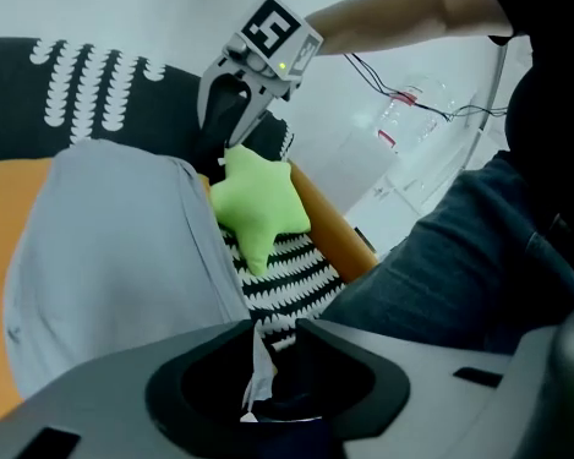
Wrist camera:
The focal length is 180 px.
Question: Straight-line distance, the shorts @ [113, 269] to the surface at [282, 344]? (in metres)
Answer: 0.296 metres.

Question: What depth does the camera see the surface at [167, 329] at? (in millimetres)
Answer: 123 millimetres.

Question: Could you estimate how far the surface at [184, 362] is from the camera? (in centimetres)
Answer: 5.3 centimetres.

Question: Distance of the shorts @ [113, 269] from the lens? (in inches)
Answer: 4.6 inches.

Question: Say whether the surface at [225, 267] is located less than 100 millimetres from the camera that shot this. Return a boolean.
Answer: False

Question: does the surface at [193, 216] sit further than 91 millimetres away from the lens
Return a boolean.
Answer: True

